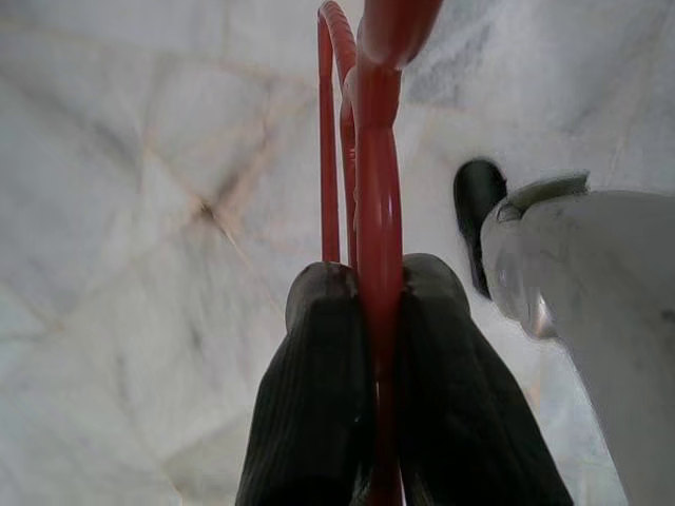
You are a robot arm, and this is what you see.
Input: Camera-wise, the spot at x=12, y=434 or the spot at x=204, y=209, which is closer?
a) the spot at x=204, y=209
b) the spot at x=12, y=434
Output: a) the spot at x=204, y=209
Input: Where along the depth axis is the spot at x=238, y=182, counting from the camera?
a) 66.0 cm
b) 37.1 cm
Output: a) 66.0 cm
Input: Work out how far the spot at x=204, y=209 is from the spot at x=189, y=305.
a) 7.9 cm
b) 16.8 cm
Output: b) 16.8 cm
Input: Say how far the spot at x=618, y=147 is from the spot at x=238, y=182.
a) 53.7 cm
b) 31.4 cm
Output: a) 53.7 cm
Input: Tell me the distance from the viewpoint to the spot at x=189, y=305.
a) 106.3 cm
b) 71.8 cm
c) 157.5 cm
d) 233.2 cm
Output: b) 71.8 cm
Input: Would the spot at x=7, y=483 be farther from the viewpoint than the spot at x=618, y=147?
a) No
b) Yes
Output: b) Yes
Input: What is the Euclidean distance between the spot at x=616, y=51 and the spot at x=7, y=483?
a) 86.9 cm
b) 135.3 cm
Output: b) 135.3 cm
